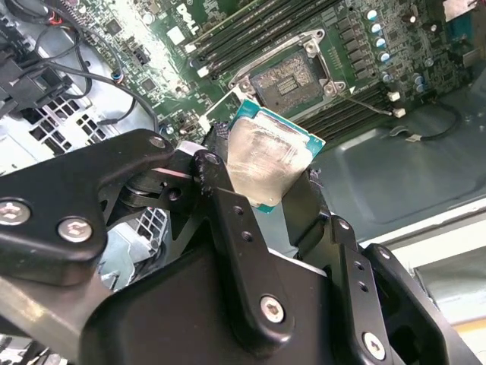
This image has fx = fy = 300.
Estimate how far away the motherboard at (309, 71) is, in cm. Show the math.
Real size ≈ 33.9 cm
Edge pixels: (123, 71), (466, 71)
Size in pixels = 466 − 123 = 343 px
Depth = focal length × real size ÷ size in pixels = 300 × 33.9 ÷ 343 = 29.7 cm
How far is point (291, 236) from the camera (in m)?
0.136
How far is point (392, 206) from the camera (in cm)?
24.6
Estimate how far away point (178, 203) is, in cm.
10.9
